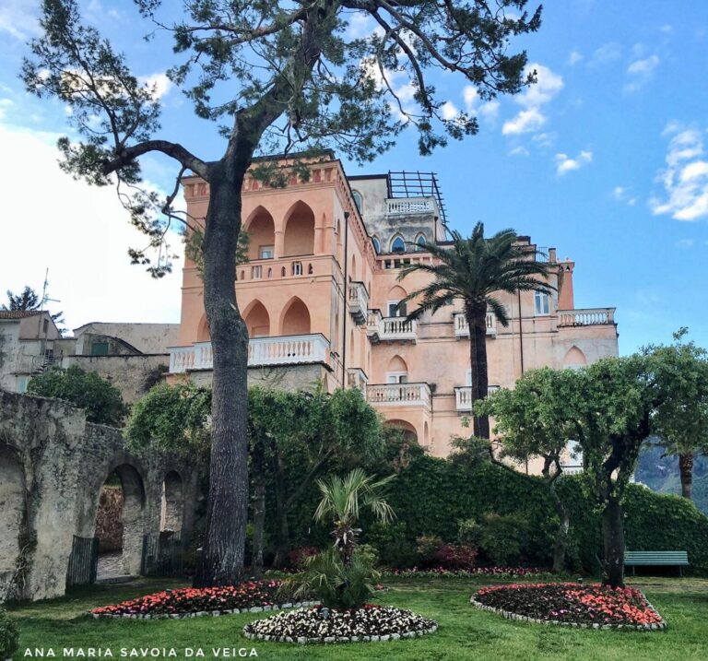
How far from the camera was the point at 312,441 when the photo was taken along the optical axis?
19688mm

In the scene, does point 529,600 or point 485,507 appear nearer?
point 529,600

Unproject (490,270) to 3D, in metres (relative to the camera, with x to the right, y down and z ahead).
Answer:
(5.17, -2.26, 27.11)

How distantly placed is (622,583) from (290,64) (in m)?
12.2

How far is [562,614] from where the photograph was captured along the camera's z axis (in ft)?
37.6

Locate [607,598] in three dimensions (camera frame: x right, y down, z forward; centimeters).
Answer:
(443, 467, 1252)

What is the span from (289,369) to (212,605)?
13.5m

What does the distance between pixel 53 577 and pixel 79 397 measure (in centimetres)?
1501

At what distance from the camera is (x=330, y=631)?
9.93 metres

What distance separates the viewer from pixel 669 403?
14.1 metres

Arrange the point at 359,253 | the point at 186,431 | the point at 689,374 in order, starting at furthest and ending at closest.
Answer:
the point at 359,253
the point at 186,431
the point at 689,374

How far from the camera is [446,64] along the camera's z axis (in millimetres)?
15086

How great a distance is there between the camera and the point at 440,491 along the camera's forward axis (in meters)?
22.4

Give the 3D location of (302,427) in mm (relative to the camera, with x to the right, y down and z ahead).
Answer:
(-1347, 2548, 18906)

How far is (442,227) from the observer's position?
4534cm

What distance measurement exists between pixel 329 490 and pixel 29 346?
111 ft

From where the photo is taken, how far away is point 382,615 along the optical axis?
421 inches

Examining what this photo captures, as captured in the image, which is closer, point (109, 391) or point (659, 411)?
point (659, 411)

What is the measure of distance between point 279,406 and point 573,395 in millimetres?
7597

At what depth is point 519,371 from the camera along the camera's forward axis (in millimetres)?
35812

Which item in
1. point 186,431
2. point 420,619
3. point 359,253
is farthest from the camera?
point 359,253

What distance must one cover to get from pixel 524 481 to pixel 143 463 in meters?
11.4

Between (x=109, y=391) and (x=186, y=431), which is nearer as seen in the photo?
(x=186, y=431)
